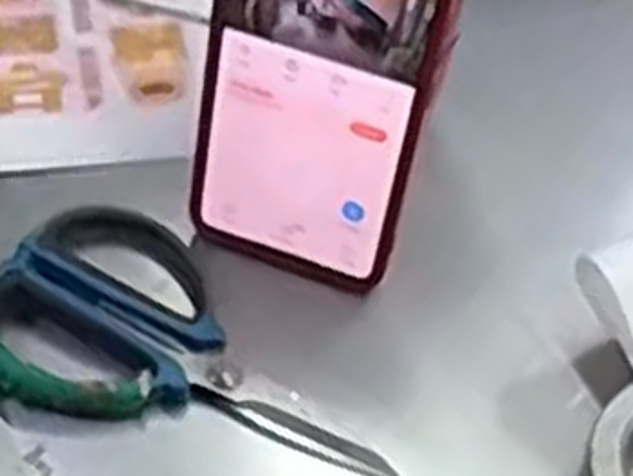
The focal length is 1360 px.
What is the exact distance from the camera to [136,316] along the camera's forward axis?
503 mm

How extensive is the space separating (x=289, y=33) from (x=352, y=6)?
27 millimetres

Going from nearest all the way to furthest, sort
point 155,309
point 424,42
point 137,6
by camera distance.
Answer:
point 424,42 < point 155,309 < point 137,6

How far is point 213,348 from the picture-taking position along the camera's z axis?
50.0 cm

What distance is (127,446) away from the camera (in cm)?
48.0

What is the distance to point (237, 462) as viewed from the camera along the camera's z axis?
477 millimetres

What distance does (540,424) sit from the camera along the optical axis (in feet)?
1.658

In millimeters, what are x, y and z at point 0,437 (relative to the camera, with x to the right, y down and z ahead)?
(-113, 71, 479)

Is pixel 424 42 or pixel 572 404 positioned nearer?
pixel 424 42

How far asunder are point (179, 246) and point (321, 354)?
0.072m

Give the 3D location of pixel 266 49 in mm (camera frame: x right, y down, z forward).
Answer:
(-18, -66, 483)

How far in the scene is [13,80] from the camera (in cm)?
58.9

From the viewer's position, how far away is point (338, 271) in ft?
1.717

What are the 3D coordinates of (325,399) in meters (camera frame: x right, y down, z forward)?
(0.003, 0.060, 0.498)

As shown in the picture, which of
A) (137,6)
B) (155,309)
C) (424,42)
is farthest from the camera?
(137,6)

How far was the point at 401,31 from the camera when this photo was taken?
0.460m

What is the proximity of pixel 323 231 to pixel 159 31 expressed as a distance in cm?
15.5

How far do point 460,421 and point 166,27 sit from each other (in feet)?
0.772

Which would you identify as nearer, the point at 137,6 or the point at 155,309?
the point at 155,309

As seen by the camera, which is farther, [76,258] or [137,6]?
[137,6]

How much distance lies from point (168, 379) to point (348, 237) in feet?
0.286

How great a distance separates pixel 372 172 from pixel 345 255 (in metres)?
0.037

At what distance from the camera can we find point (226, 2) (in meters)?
0.477
